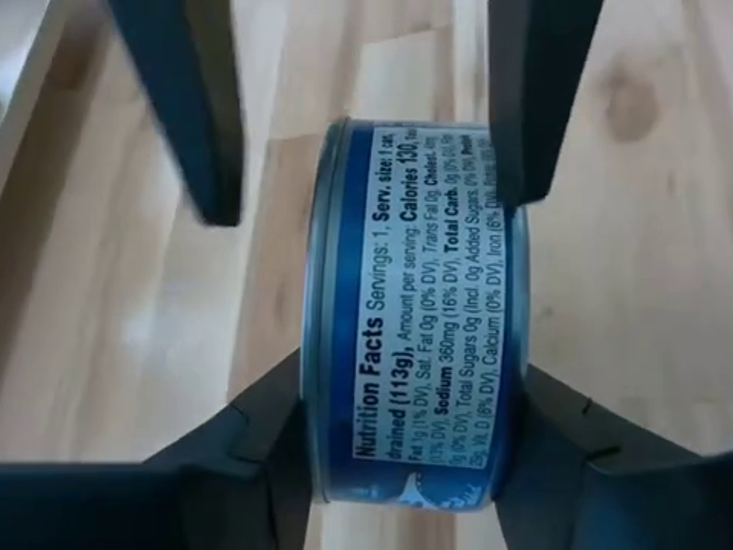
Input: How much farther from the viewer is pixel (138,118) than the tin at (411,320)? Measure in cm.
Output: 19.6 centimetres
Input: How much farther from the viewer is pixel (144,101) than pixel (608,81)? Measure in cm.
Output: 7.8 centimetres
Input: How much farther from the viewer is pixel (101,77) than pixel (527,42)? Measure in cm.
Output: 22.6 centimetres
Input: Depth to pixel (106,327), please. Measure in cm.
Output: 21.9 centimetres
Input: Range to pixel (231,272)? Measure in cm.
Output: 21.0 centimetres
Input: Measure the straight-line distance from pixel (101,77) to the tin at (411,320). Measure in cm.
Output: 30.2 centimetres
